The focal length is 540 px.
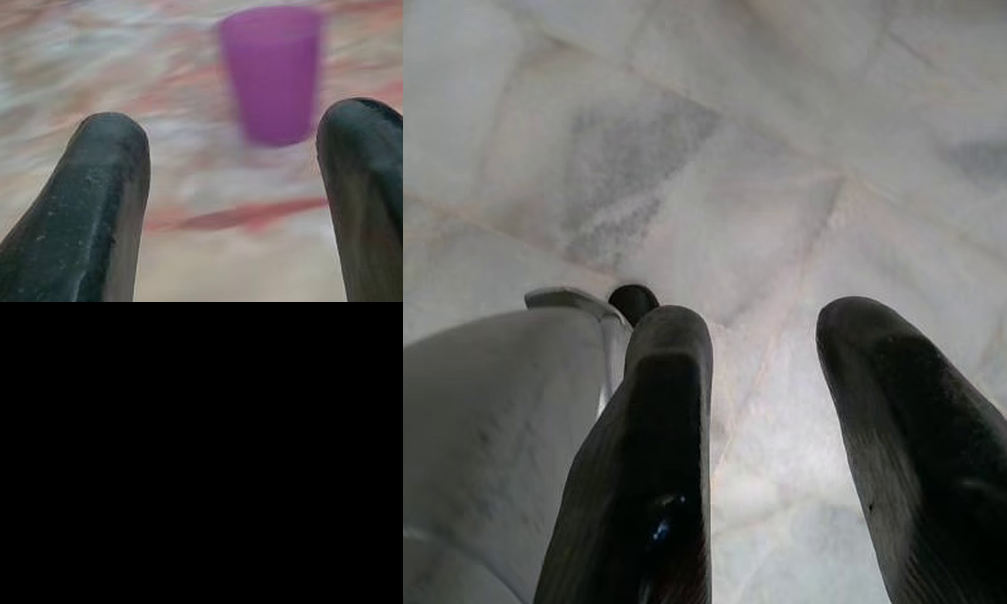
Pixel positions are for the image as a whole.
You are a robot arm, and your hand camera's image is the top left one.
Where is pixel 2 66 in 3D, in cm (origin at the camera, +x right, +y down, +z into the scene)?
(-23.2, -9.9, 60.9)

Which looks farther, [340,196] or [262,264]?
[262,264]

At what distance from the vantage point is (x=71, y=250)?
63 millimetres

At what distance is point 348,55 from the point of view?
0.480 meters

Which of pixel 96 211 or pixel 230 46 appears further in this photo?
pixel 230 46

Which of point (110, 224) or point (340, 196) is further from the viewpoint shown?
point (340, 196)

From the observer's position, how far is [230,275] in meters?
0.271

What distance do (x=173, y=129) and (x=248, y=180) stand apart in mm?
94

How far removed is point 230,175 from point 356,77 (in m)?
0.162

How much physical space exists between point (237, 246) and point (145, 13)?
494 mm

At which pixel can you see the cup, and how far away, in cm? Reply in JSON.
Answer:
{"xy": [272, 72], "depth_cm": 32.8}

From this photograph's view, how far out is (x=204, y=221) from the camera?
0.310 metres

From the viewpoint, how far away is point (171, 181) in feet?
1.149

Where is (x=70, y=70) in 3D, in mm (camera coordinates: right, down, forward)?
(-140, -87, 562)

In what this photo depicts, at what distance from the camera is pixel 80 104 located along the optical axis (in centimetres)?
47.8

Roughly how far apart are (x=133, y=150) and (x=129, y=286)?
2.4 cm

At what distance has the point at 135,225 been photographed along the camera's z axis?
90 millimetres

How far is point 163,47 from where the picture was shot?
0.574 m
